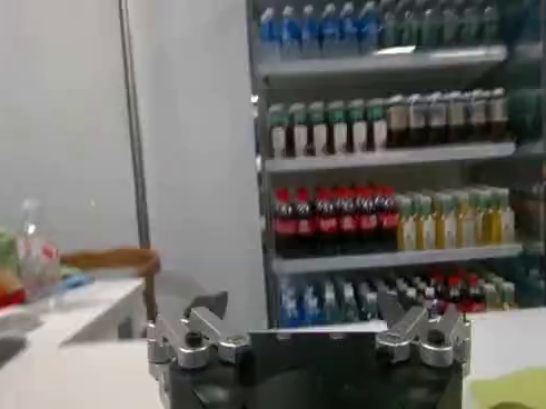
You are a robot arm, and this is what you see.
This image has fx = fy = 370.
Operator: Quick one: depth of the spot at pixel 221,226? A rough figure will do. Write numbers in words.
Robot: One hundred eighty-seven centimetres.
Operator: Assess if the spot at pixel 442,206 is at a larger distance from the camera than the spot at pixel 517,383. True or false?
Robot: True.
Operator: How much is the distance from the spot at pixel 320,37 to the spot at pixel 442,206? A rough figure will do. Write numbers in words.
Robot: Seventy-five centimetres.
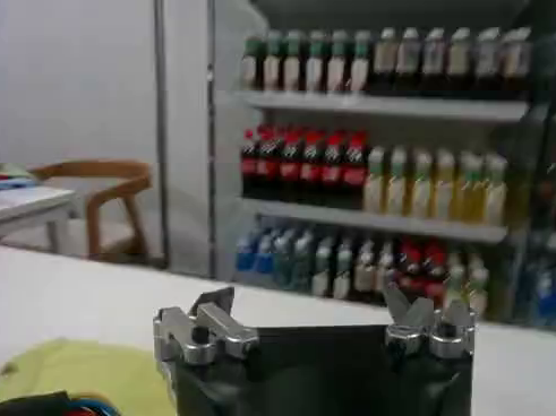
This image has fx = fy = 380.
Operator: Quick one: depth of the spot at pixel 30,75? A rough figure will do. Write numbers in words.
Robot: Two hundred twenty-three centimetres.
Operator: Assess if the spot at pixel 109,60 is at a larger distance from the camera than the spot at pixel 335,42. True or false?
Robot: True.
Operator: How much is the distance from the spot at pixel 424,263 to the spot at pixel 413,24? A rough figure will do. Write numbers in words.
Robot: Eighty-five centimetres.
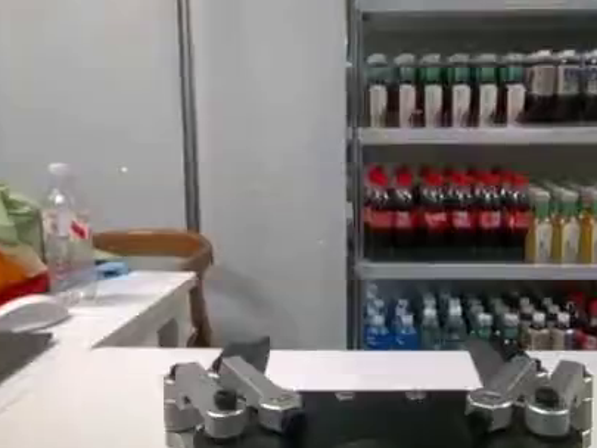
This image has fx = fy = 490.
Operator: Quick one: depth of the spot at pixel 490,56? A rough figure will do. Write numbers in words.
Robot: One hundred twenty-five centimetres.
Operator: Assess if the spot at pixel 68,65 is at a larger distance from the camera than the spot at pixel 353,67. True or false?
Robot: True.
Operator: How much is the distance from the spot at pixel 504,50 to the spot at pixel 490,56? A rough figure will do. Write numbers in words.
Robot: Thirty centimetres.
